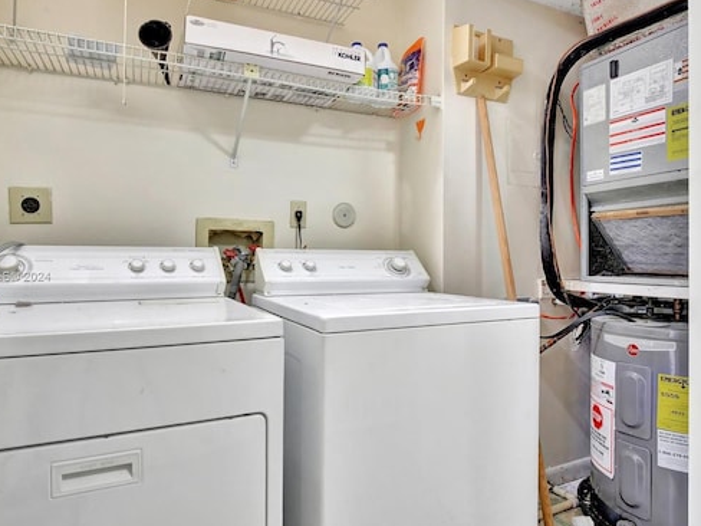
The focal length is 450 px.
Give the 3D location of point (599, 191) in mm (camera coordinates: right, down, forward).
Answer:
(1056, -301, 1985)

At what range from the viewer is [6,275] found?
4.33ft

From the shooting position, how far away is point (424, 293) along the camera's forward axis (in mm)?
1868

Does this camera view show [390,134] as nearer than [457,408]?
No

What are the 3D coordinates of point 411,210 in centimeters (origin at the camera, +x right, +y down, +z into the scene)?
(29, -25, 222)

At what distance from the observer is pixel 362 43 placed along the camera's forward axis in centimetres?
224

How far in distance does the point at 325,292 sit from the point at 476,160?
947 mm

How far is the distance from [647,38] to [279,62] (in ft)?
4.61

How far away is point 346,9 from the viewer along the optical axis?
6.84 feet

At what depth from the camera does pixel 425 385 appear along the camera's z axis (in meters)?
1.22

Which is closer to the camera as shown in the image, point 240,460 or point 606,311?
point 240,460

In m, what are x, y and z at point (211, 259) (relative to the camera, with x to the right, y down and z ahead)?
(-0.52, -0.01, 1.65)

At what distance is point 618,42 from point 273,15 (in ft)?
5.19

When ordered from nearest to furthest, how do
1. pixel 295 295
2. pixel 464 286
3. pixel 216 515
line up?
pixel 216 515 < pixel 295 295 < pixel 464 286

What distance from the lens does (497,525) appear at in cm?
134

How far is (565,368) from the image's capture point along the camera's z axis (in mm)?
2294

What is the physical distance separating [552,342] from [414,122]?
1216 millimetres

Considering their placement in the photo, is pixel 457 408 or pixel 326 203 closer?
pixel 457 408

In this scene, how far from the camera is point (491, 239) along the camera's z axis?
213 centimetres

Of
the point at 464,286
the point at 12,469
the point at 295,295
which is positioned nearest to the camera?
the point at 12,469

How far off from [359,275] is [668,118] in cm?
127

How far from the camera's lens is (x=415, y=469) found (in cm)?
120

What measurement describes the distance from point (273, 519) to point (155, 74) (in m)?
1.66
